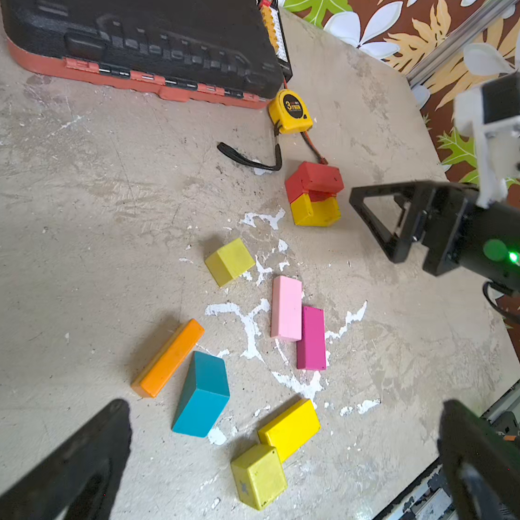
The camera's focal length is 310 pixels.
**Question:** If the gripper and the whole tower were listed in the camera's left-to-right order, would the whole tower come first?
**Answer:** no

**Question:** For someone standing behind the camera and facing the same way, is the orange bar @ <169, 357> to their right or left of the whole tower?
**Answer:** left

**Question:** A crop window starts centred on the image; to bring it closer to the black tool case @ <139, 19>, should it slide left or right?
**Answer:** left

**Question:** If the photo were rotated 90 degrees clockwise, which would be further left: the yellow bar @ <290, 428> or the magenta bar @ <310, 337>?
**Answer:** the yellow bar

